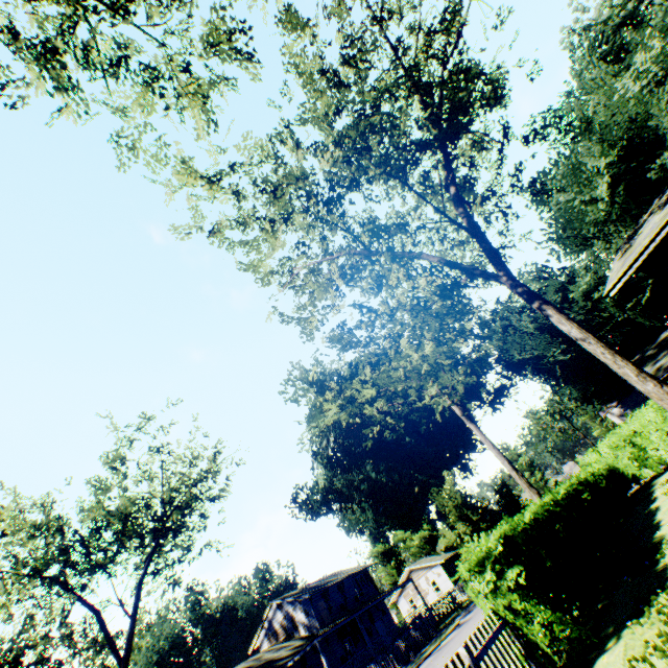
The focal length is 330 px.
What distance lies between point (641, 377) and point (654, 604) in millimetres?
7220

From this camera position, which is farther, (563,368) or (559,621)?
(563,368)

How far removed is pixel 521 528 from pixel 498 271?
32.4 ft

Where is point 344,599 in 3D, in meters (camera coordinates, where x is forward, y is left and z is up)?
(36.28, -1.19, -28.85)

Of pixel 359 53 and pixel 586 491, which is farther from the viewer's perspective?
pixel 586 491

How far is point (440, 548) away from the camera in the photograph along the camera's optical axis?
5241cm

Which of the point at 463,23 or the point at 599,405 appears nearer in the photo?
the point at 463,23

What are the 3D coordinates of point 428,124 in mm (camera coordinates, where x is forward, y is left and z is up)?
(15422, -4361, 9663)

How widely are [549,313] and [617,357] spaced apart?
2.54 m

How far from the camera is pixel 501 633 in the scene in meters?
6.26

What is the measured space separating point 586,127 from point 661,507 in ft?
113

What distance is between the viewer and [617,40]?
2809 cm

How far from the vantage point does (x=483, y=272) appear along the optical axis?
14.6 meters

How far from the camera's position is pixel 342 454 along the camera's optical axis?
40.2 meters

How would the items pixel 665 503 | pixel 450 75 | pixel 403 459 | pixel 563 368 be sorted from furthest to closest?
1. pixel 563 368
2. pixel 403 459
3. pixel 450 75
4. pixel 665 503

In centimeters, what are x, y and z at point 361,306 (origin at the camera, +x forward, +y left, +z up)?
(1459, -121, 121)

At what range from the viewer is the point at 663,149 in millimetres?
22891

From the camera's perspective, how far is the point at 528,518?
343 inches

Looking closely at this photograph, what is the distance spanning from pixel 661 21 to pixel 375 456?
40.0 m

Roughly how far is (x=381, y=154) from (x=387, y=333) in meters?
9.12

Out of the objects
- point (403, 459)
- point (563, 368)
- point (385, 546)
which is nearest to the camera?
point (403, 459)

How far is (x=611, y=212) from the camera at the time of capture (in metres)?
23.4

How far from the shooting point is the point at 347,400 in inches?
1428
